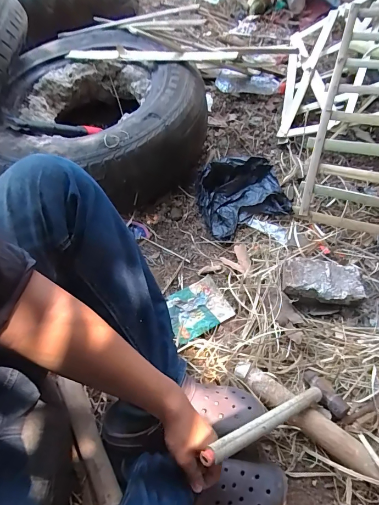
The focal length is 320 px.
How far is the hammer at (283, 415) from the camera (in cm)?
51.1
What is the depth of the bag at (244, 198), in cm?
81.6
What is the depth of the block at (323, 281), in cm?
69.3
